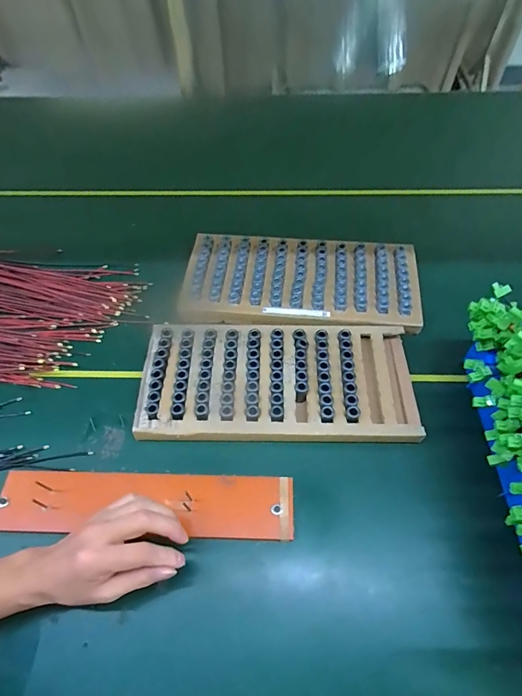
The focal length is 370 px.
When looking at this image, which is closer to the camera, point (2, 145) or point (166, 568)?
point (166, 568)

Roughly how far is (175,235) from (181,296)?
11.17 inches

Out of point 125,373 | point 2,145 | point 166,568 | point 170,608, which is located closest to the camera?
point 166,568

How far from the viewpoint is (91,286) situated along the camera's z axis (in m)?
0.632

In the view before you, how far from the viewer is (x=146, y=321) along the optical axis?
0.603 m

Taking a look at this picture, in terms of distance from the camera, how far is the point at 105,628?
0.357 m

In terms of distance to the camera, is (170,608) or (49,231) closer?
(170,608)

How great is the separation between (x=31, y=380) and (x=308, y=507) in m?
0.425

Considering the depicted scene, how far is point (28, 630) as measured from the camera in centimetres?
33.3

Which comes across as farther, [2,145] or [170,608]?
[2,145]

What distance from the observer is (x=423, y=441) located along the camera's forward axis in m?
0.462

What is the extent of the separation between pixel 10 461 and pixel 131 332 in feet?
0.798

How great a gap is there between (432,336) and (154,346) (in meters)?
0.404

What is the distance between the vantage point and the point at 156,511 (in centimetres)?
34.0

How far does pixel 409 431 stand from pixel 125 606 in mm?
380

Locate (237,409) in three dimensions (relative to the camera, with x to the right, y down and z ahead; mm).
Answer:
(-30, 83, 460)

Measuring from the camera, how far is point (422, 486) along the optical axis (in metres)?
0.431

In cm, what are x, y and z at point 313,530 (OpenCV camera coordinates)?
(6.5, 23.1, 43.2)

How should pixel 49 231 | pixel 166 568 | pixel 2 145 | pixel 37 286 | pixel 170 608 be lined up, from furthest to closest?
pixel 2 145 > pixel 49 231 > pixel 37 286 > pixel 170 608 > pixel 166 568

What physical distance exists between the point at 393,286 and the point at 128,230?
0.572 m

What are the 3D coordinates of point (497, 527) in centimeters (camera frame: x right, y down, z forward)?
(26.5, 20.6, 39.2)

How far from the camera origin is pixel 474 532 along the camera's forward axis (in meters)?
0.394

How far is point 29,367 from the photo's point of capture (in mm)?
537
